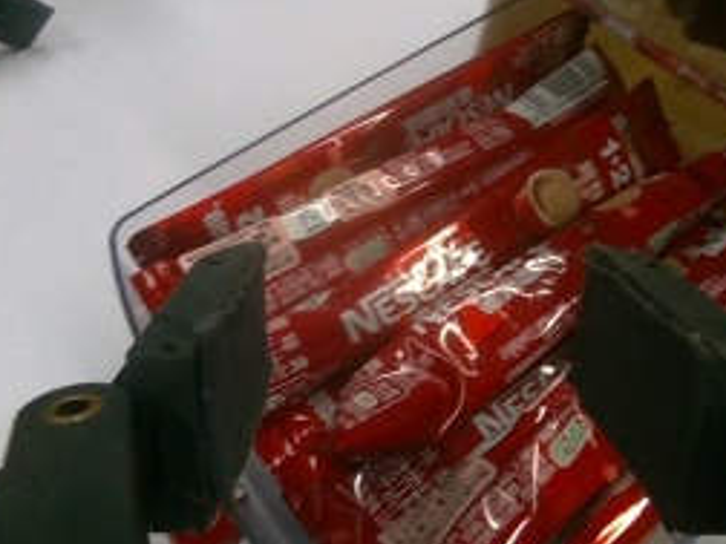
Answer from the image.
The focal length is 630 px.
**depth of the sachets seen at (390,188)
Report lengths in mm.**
~152mm

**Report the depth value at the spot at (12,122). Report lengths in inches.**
~9.5in

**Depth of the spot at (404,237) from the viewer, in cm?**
~15.0cm

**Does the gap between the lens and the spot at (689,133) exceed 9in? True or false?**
False

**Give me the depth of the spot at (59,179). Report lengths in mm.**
~228mm

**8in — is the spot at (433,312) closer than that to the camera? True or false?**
True

